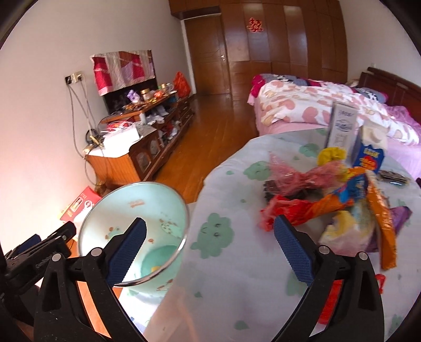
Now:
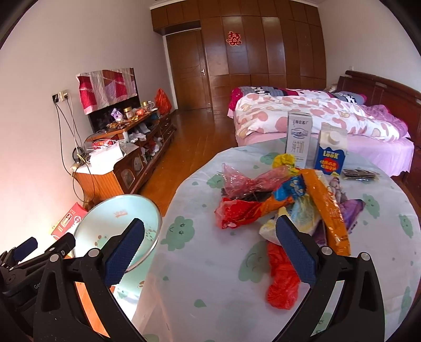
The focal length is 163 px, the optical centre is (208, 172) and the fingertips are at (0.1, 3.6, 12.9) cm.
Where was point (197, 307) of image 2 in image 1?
[238, 329]
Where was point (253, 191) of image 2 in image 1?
[303, 188]
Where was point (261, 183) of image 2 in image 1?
[312, 179]
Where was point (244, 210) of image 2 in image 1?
[297, 211]
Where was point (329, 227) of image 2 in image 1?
[385, 235]
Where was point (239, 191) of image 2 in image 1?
[289, 187]
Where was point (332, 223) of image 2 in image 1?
[386, 230]
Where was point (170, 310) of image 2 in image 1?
[202, 332]
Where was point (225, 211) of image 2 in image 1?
[276, 212]
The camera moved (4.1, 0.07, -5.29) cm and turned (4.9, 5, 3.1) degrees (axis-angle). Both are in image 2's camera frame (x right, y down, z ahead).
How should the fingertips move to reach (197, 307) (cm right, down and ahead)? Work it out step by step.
In image 1: (238, 329)
Lens distortion: too large to triangulate
Estimated depth ≈ 14.1 cm
Right of the camera ≈ -1.3 cm
Down from the camera ≈ 15.7 cm
Offset = (right, down, depth) - fingertips = (-1.3, 15.7, 14.1) - (0.1, 3.6, 12.9) = (-1.4, 12.1, 1.2) cm
Would the fingertips close on that exact spot? no
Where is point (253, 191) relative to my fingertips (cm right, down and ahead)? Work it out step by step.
In image 1: (303, 188)
Lens distortion: too large to triangulate
Estimated depth ≈ 25.0 cm
Right of the camera ≈ 7.2 cm
Down from the camera ≈ 3.0 cm
Offset = (right, down, depth) - fingertips = (7.2, 3.0, 25.0) - (0.1, 3.6, 12.9) = (7.1, -0.6, 12.1) cm
Would the fingertips close on that exact spot? no
